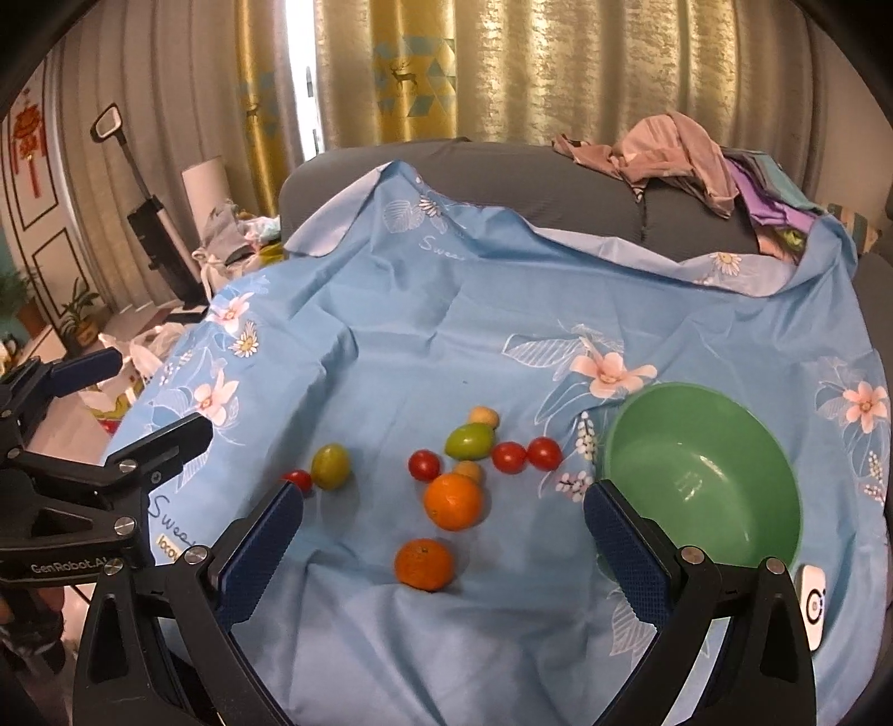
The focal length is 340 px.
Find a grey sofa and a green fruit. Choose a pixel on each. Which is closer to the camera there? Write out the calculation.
Grey sofa: at (502, 178), depth ≈ 54.7 cm
Green fruit: at (470, 440), depth ≈ 29.7 cm
Compare the depths: 29.7 < 54.7
Closer to the camera: green fruit
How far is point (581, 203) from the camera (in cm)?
53.4
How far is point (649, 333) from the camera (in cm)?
42.5
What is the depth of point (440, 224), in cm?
59.4
